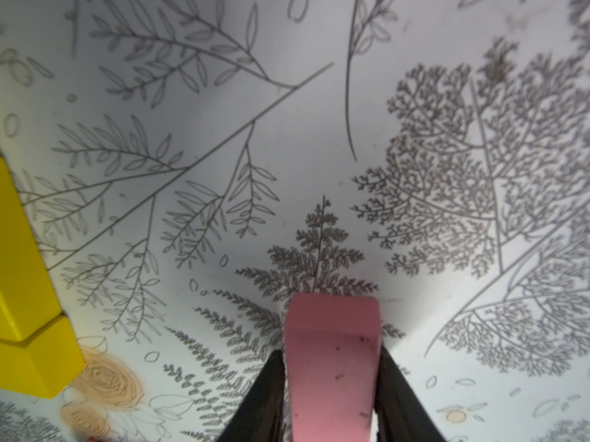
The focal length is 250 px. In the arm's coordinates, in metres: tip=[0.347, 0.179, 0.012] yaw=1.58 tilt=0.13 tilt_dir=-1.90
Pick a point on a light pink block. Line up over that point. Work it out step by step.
Light pink block: at (332, 331)
Going straight down, the gripper lands at: (328, 362)
Offset right in the image ≈ 0.002 m
Offset up in the image ≈ 0.023 m
Image right, in the arm's axes = (cos(yaw), sin(yaw)) = (cos(1.58), sin(1.58)) = (-0.009, 1.000)
Image up, in the arm's axes = (-sin(yaw), cos(yaw)) = (-1.000, -0.009)
Move = offset right × image right + offset up × image up = 0.002 × (-0.009, 1.000) + 0.023 × (-1.000, -0.009) = (-0.023, 0.002) m
New position = tip + move = (0.347, 0.179) + (-0.023, 0.002) = (0.324, 0.181) m
Distance to move = √((-0.023)² + 0.002²) = 0.023 m
Lined up before moving (within 0.02 m)? 0.023 ≥ 0.02, so no
